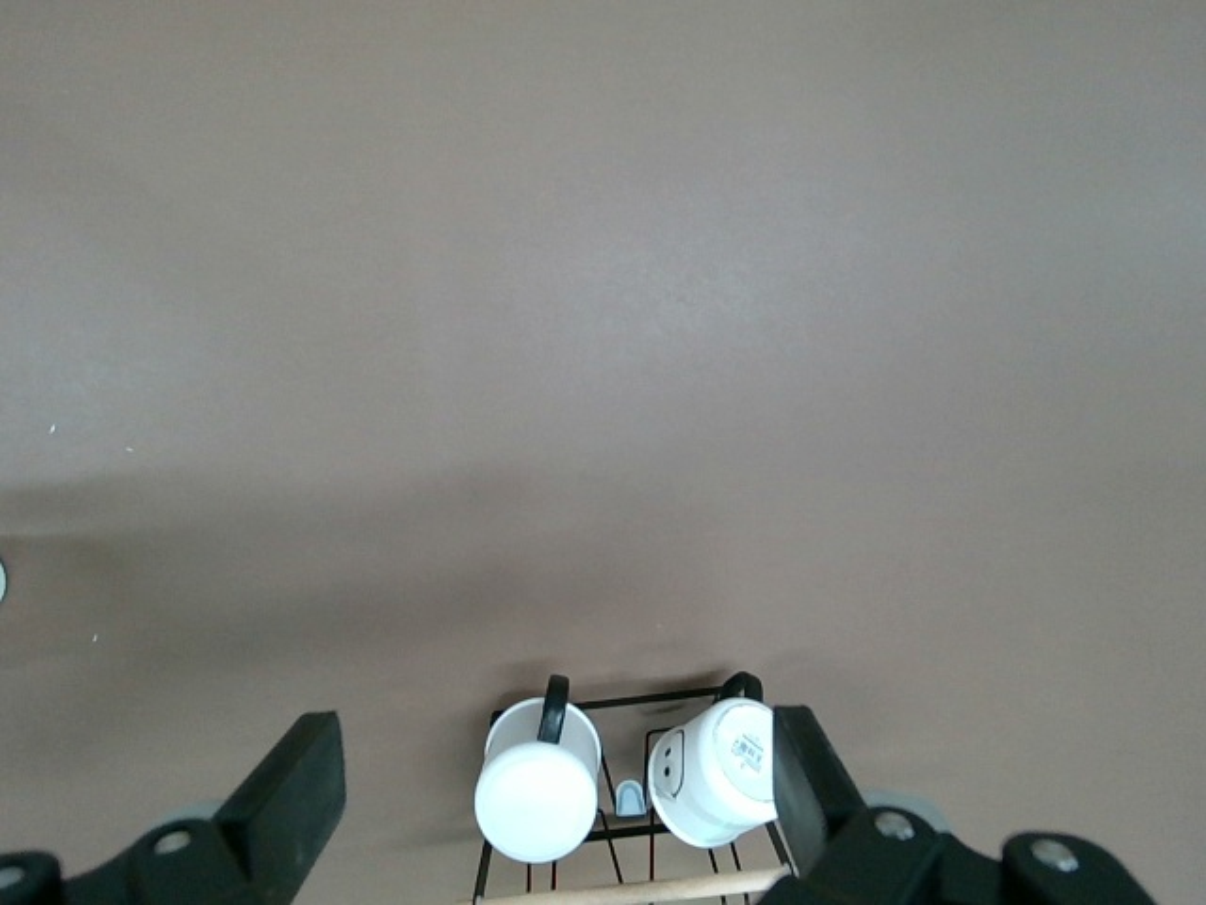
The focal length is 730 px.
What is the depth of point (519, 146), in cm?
59.3
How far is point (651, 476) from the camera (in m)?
0.64
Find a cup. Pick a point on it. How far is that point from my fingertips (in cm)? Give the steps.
Where the fingertips would meet: pixel (559, 721), depth: about 16.4 cm
Cup: pixel (537, 783), depth: about 51.1 cm
Forward = object depth - fingertip depth = 51.1 - 16.4 = 34.7 cm
Right of the fingertips: about -3.8 cm
Down from the fingertips: about 17.1 cm
Distance = sqrt(forward^2 + right^2 + down^2) = sqrt(34.7^2 + (-3.8)^2 + 17.1^2) = 38.9 cm
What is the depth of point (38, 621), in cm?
62.8
